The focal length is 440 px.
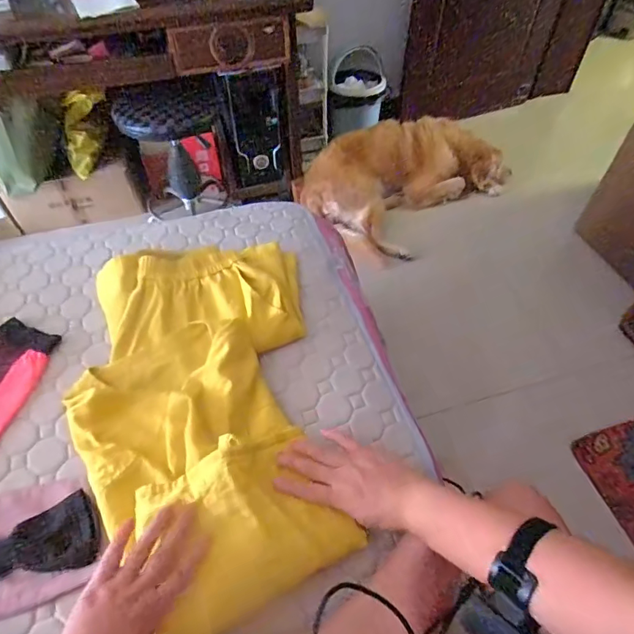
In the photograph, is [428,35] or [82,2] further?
[428,35]

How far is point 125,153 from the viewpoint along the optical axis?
5.302ft

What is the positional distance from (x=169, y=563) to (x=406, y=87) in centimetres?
212.6

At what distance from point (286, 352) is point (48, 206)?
1.365m

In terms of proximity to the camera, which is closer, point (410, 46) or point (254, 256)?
point (254, 256)

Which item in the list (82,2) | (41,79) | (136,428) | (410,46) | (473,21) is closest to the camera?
(136,428)

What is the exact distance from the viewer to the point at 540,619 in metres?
0.346

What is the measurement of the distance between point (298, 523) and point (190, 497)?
122 millimetres

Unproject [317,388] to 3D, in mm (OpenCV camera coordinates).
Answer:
(1, 105, 644)

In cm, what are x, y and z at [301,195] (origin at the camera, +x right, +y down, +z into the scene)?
(-6.2, -47.9, 174.3)

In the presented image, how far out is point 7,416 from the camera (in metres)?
0.605

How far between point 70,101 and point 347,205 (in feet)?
3.262

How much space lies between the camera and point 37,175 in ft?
4.980

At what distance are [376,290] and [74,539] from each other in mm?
1396

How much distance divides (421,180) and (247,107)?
2.446 ft

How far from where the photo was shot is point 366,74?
6.239ft

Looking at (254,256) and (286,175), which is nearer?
(254,256)

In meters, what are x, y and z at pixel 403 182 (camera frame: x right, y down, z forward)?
(0.359, -0.559, 1.832)

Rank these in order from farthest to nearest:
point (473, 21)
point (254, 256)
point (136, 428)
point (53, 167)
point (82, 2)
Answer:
point (473, 21), point (53, 167), point (82, 2), point (254, 256), point (136, 428)

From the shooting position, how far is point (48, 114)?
144.5cm

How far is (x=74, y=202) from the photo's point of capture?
5.358 feet

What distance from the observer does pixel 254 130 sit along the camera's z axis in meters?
1.576

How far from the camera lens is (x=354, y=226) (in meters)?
1.678
